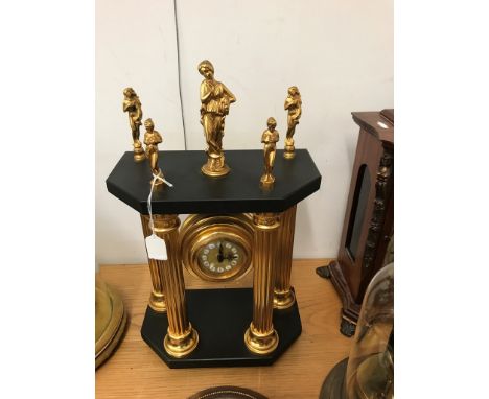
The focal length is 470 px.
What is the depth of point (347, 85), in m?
0.752
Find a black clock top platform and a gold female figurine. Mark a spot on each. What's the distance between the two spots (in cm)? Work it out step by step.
Black clock top platform: at (214, 189), depth ≈ 60.3 cm
Gold female figurine: at (213, 118), depth ≈ 59.9 cm
Offset in the image plane ≈ 9.0 cm
Depth offset = 60.3 − 59.9 = 0.4 cm
Distance = √(offset in the image plane² + depth offset²) = √(9.0² + 0.4²) = 9.0 cm
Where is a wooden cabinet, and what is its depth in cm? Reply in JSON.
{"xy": [365, 214], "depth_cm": 73.9}
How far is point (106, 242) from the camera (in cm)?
90.3
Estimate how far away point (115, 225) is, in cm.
88.1
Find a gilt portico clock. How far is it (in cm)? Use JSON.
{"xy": [217, 235], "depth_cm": 63.4}
